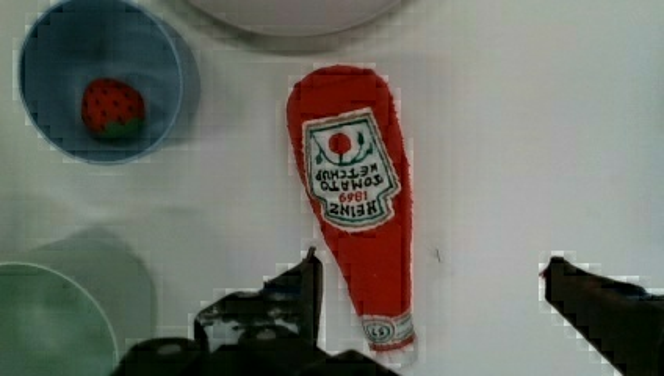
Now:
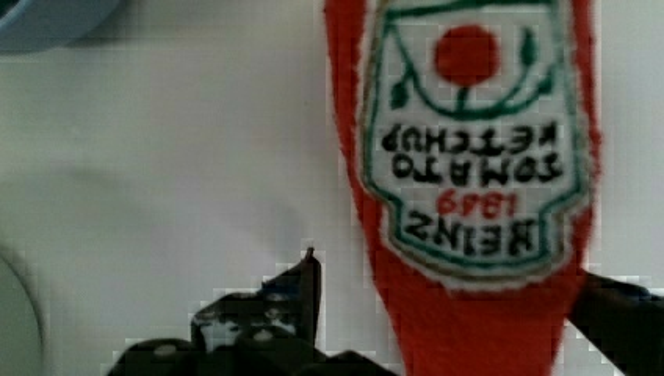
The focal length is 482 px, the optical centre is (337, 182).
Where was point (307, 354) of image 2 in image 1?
on the gripper
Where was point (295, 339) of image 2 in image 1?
on the gripper
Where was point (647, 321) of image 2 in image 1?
on the gripper
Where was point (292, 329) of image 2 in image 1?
on the gripper
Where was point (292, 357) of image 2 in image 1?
on the gripper
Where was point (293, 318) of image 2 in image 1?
on the gripper
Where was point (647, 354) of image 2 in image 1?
on the gripper
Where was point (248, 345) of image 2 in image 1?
on the gripper
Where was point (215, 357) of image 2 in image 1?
on the gripper
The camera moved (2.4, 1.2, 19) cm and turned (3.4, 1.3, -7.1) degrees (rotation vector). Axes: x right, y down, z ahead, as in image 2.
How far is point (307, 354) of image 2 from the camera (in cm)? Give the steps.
In image 1: it moves with the camera, so can't triangulate
Depth ≈ 9.5 cm
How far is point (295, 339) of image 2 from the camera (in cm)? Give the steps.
In image 1: it moves with the camera, so can't triangulate
Depth ≈ 10.1 cm
